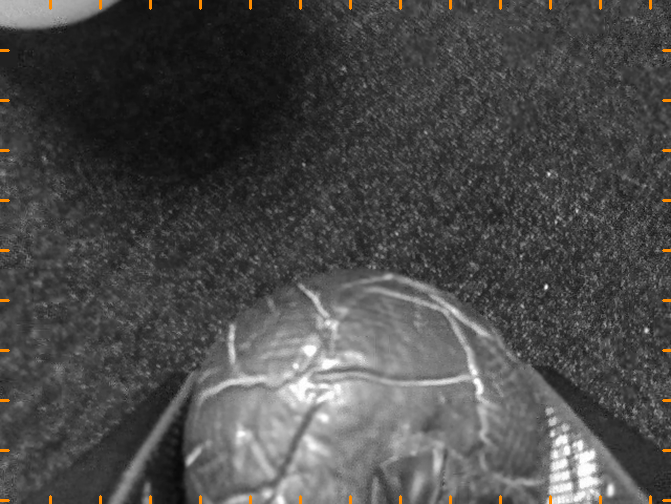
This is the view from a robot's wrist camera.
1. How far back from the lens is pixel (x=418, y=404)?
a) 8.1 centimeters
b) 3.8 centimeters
a
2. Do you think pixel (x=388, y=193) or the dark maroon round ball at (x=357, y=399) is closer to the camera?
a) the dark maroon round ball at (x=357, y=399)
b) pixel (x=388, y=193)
a
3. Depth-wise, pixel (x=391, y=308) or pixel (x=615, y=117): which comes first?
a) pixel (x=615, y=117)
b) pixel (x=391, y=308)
b
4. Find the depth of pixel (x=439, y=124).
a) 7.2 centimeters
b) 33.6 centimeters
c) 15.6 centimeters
c
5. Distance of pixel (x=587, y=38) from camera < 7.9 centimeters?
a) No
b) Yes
a
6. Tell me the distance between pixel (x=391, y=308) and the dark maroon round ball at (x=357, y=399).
1.5 centimeters
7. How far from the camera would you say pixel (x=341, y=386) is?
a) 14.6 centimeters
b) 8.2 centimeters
b
